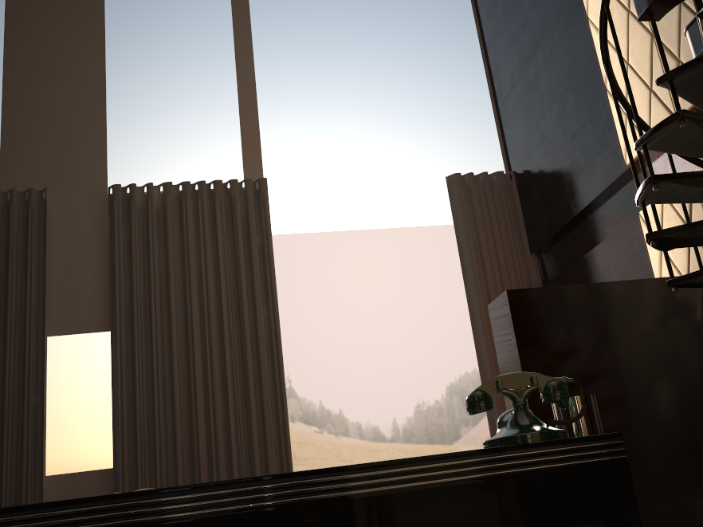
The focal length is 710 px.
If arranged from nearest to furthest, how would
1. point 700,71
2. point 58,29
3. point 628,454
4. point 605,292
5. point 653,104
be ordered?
1. point 700,71
2. point 628,454
3. point 605,292
4. point 653,104
5. point 58,29

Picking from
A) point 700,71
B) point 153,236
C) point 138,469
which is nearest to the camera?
point 700,71

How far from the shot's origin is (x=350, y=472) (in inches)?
42.7

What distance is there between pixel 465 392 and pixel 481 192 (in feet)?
6.13

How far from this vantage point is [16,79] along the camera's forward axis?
6302 mm

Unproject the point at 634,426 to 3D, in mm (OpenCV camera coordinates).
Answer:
(1442, 834, 3564)

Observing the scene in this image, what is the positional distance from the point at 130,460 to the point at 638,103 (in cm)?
439

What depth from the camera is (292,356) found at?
6.46 m

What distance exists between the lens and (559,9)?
5518 mm

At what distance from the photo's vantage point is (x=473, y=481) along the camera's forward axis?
1107 millimetres

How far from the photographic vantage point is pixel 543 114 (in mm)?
5900

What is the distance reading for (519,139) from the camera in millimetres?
6424

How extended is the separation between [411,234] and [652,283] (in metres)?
3.38

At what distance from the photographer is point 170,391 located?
5532 mm

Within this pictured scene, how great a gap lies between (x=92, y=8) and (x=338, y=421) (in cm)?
443

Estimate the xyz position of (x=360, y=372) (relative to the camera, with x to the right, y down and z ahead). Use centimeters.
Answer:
(9, 101, 650)

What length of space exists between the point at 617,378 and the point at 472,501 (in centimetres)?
282

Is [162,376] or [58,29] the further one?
[58,29]

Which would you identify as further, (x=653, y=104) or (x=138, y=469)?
(x=138, y=469)

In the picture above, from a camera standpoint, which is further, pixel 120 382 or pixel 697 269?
pixel 120 382

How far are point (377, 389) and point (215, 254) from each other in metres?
1.92

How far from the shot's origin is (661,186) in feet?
9.20

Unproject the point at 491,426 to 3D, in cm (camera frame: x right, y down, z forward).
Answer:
(117, 136, 587)
